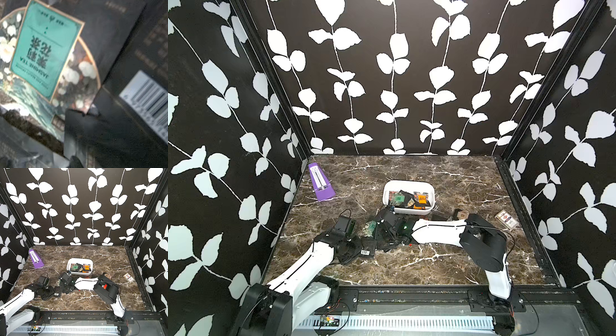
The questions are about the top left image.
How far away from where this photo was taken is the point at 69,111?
0.117 metres

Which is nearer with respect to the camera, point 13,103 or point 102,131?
point 102,131

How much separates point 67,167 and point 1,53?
8.1cm

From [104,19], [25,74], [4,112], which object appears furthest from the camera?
[4,112]

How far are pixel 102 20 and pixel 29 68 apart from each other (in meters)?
0.053

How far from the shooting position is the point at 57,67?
0.365ft

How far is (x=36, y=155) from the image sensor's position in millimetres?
133

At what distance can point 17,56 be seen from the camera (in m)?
0.120

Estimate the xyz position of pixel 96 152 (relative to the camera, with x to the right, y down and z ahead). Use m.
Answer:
(0.005, 0.033, 0.115)

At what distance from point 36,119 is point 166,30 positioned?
90 mm

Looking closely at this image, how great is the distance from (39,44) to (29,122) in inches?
2.14

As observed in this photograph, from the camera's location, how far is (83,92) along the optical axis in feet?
0.362

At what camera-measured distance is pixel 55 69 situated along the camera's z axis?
112 millimetres

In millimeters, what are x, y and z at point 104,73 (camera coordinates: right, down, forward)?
(9, -6, 103)

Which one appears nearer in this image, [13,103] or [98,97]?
[98,97]

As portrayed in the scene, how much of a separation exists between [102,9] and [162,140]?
6.1cm

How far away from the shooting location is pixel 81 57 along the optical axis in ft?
0.343

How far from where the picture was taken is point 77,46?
0.341 ft

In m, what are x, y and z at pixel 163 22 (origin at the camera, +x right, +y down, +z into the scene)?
(0.033, -0.026, 0.092)

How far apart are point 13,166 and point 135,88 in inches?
3.92

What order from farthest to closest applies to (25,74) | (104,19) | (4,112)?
(4,112)
(25,74)
(104,19)

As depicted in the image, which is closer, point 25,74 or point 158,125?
point 158,125

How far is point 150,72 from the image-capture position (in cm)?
9.6
